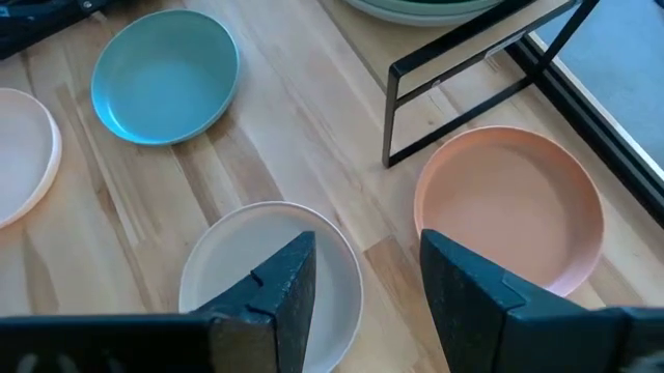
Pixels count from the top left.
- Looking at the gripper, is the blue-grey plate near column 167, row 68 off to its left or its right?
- Left.
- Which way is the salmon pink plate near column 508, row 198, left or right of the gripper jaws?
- Right.
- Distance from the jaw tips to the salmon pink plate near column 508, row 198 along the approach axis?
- About 23.9 centimeters.
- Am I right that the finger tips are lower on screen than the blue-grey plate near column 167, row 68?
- Yes.
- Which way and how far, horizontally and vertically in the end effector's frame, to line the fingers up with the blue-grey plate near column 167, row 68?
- 23.3 centimeters to the left, 4.7 centimeters up.
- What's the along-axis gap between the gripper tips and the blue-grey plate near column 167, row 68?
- About 36.3 centimeters.
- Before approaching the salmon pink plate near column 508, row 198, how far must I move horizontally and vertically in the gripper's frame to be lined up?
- 17.4 centimeters to the right, 8.3 centimeters down.
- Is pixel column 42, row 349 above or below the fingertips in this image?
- Below.
